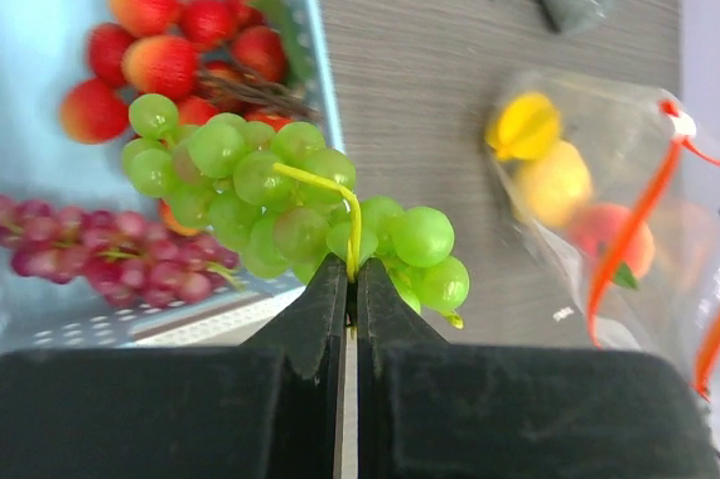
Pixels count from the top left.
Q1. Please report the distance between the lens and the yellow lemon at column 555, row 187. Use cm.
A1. About 45.3 cm.

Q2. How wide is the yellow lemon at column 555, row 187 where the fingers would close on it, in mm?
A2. I'd put it at 63 mm.

